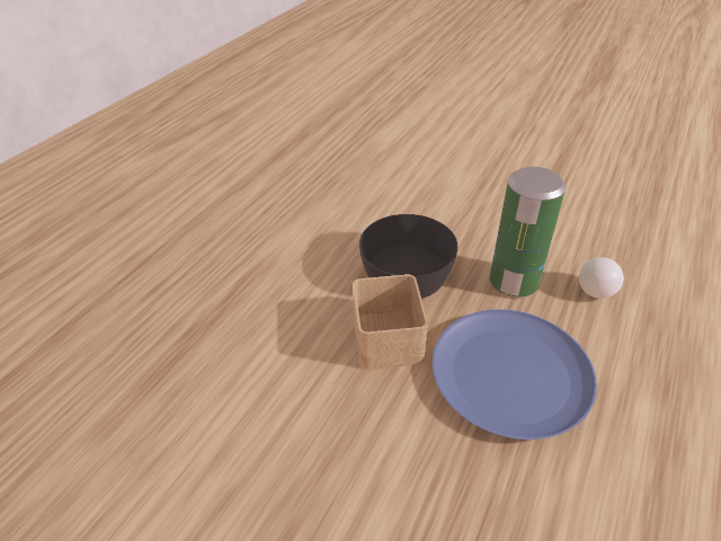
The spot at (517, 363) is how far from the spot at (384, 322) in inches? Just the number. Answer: 5.3
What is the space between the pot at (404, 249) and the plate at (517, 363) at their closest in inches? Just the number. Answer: 1.8
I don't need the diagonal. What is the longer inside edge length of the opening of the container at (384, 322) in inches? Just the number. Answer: 2.6
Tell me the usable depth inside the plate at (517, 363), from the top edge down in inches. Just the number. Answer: 0.4
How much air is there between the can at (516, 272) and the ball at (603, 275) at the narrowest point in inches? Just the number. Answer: 1.5
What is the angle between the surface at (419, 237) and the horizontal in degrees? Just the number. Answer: 75
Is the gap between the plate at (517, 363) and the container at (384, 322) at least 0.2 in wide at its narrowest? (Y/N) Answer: Y
